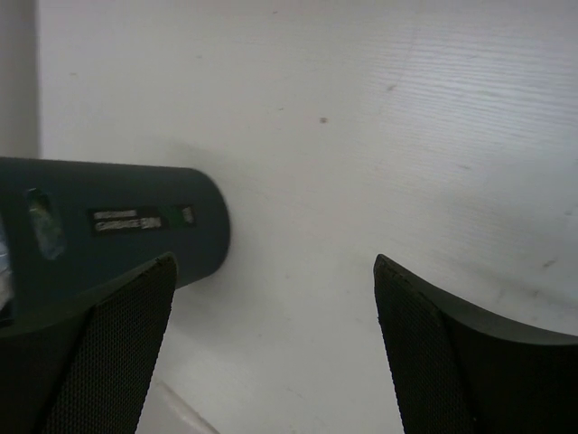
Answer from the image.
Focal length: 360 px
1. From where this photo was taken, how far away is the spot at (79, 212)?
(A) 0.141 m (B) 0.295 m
B
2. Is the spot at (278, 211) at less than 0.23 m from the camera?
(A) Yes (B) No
B
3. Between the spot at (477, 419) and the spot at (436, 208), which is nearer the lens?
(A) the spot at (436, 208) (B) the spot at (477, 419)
B
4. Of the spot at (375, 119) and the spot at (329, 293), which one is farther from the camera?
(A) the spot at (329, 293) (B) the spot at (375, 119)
A
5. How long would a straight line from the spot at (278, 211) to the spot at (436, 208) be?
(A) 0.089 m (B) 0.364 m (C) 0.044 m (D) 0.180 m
D
